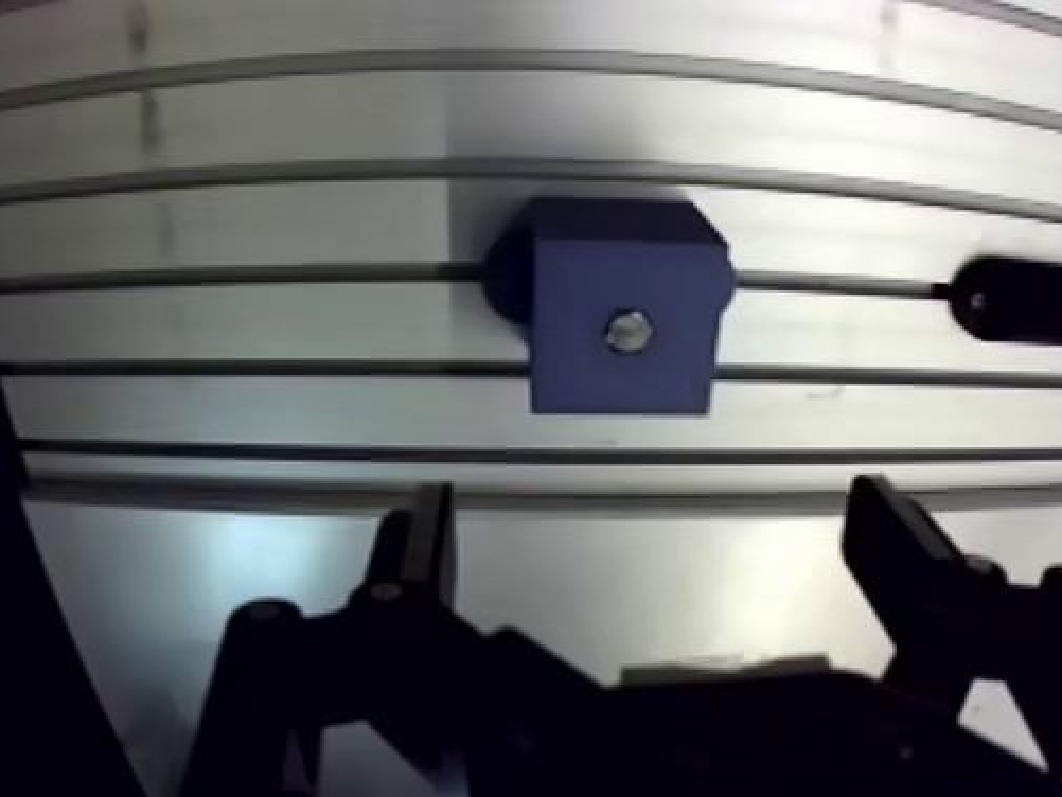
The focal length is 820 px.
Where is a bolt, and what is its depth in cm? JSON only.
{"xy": [626, 333], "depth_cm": 31.5}
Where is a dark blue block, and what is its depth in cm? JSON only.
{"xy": [596, 261], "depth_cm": 30.3}
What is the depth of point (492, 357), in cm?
39.8
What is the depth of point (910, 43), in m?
0.32
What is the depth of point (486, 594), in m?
0.46
